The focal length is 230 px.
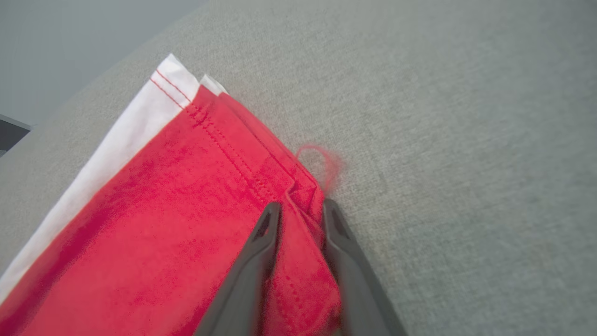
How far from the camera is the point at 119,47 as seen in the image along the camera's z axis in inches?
7.10

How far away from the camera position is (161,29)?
0.162 metres

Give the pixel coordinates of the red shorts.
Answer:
[163, 209]

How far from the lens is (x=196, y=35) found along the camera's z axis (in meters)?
0.153

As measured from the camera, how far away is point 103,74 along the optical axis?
0.578 ft

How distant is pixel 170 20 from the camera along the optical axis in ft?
0.531
